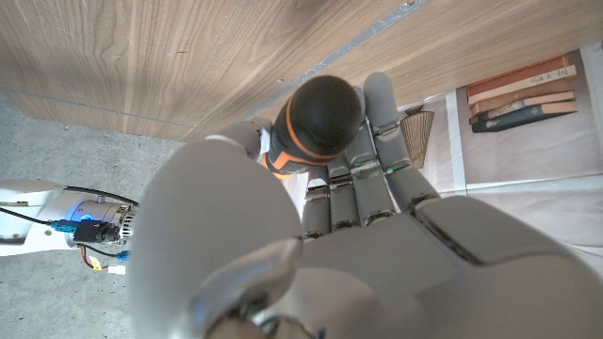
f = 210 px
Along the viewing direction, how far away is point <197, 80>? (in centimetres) 41.1 centimetres
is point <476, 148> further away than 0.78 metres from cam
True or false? false
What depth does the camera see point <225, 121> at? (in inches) 24.7 inches
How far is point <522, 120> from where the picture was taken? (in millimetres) 347 millimetres
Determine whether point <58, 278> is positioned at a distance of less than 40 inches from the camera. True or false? true
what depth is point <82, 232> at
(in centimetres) 26.7 centimetres
